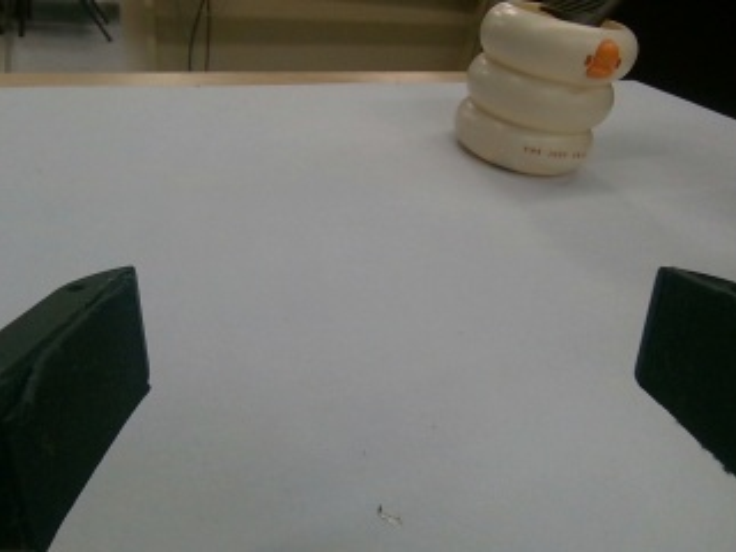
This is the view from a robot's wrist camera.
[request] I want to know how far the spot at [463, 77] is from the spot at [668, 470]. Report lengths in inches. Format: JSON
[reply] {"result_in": 22.0}
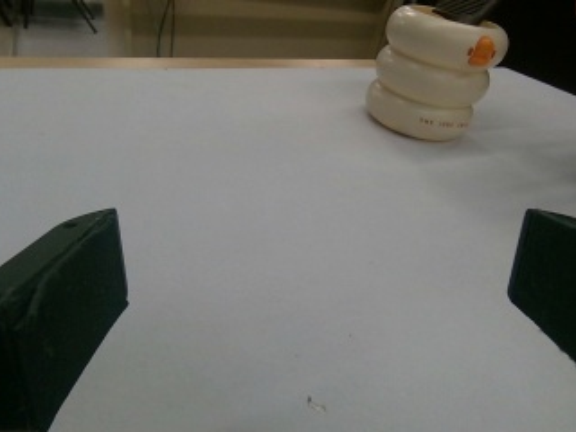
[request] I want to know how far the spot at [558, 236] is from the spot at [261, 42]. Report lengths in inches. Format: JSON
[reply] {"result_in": 67.9}
